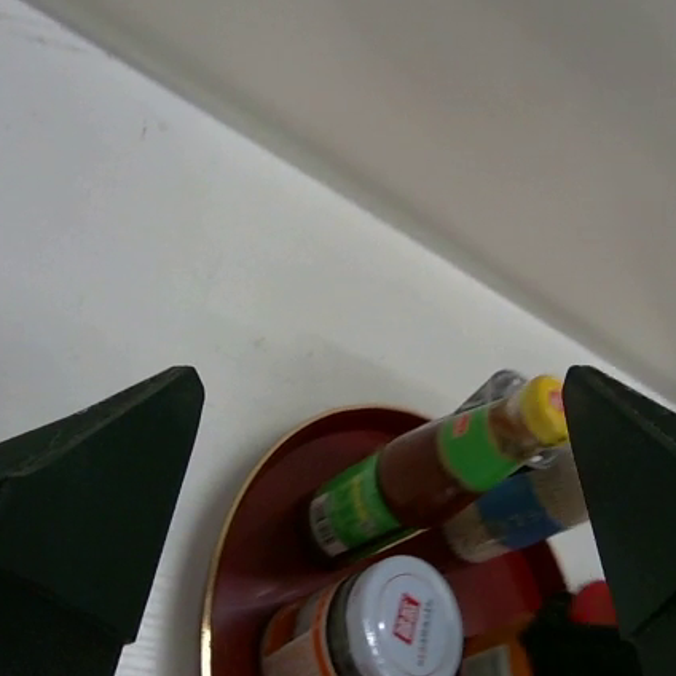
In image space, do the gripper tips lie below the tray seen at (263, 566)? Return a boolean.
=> False.
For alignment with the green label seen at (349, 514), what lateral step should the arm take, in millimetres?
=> Looks like 23 millimetres to the left.
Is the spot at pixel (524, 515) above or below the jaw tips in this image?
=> In the image, the spot at pixel (524, 515) is below the jaw tips.
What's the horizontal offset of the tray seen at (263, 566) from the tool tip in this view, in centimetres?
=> Best guess: 7 centimetres to the left.
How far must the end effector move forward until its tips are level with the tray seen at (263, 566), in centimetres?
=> Approximately 3 centimetres.
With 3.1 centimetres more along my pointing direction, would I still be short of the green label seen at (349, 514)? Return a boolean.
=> True
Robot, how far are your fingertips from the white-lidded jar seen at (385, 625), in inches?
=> Around 7 inches, I'd say.
